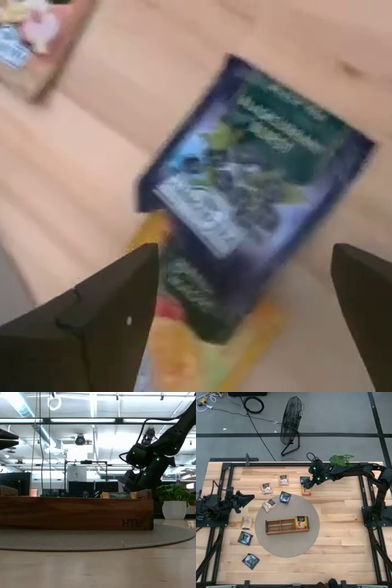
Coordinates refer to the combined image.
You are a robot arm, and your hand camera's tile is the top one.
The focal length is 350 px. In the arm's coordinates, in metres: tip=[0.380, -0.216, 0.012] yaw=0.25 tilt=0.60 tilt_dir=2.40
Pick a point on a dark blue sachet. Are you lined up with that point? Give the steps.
Dark blue sachet: at (251, 151)
Spot straight below the gripper: (258, 256)
Error right in the image ≈ -0.003 m
Error up in the image ≈ 0.037 m
Image right, in the arm's axes = (cos(yaw), sin(yaw)) = (cos(0.25), sin(0.25)) = (0.969, 0.247)
Image up, in the arm's axes = (-sin(yaw), cos(yaw)) = (-0.247, 0.969)
Move = error right * image right + error up * image up = -0.003 * (0.969, 0.247) + 0.037 * (-0.247, 0.969) = (-0.012, 0.035) m
New position = tip + move = (0.380, -0.216) + (-0.012, 0.035) = (0.368, -0.181) m
Distance to move = sqrt((-0.012)^2 + 0.035^2) = 0.037 m
Lined up (within 0.02 m)? 0.037 >= 0.02, so no
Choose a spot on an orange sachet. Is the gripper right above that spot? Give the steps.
Orange sachet: at (181, 353)
Spot straight below the gripper: (258, 256)
Error right in the image ≈ -0.031 m
Error up in the image ≈ -0.035 m
Image right, in the arm's axes = (cos(yaw), sin(yaw)) = (cos(0.25), sin(0.25)) = (0.969, 0.247)
Image up, in the arm's axes = (-sin(yaw), cos(yaw)) = (-0.247, 0.969)
Move = error right * image right + error up * image up = -0.031 * (0.969, 0.247) + (-0.035) * (-0.247, 0.969) = (-0.021, -0.042) m
New position = tip + move = (0.380, -0.216) + (-0.021, -0.042) = (0.359, -0.258) m
Distance to move = sqrt((-0.021)^2 + (-0.042)^2) = 0.047 m
Lined up (within 0.02 m)? 0.047 >= 0.02, so no
